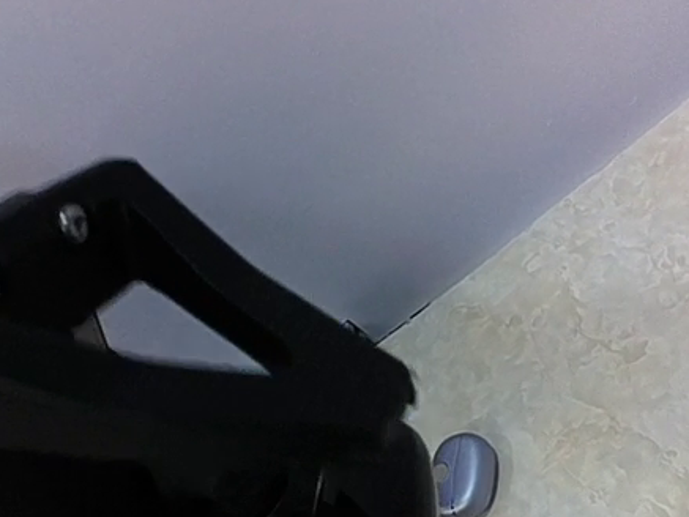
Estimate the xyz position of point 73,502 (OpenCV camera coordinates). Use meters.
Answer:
(-0.062, 0.054, 0.102)

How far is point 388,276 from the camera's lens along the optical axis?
0.546 m

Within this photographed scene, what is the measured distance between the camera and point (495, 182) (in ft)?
1.608

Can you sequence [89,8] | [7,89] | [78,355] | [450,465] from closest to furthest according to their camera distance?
1. [78,355]
2. [450,465]
3. [89,8]
4. [7,89]

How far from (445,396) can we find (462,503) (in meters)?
0.113

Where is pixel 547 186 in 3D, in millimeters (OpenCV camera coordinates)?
(196, -71, 494)

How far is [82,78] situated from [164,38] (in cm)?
8.4

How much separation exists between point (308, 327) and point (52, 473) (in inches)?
2.77

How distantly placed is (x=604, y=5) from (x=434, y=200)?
9.61 inches

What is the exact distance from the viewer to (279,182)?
485 millimetres

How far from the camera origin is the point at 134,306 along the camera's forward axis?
21.76 inches

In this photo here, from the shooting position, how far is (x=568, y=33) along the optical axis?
1.364 feet

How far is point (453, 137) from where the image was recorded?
466 millimetres

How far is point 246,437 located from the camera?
2.43 inches

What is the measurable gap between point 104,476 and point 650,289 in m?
0.343

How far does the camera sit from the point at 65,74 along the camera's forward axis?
41.6cm

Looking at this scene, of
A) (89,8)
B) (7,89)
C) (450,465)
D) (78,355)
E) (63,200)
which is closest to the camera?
(78,355)

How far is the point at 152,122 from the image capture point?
0.447m

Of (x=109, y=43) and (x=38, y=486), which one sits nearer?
(x=38, y=486)

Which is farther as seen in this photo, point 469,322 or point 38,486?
point 469,322

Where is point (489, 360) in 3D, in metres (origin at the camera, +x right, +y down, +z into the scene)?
(0.114, 0.079, 0.406)

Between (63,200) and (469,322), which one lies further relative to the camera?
(469,322)

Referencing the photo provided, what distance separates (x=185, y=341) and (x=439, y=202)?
31.5 centimetres
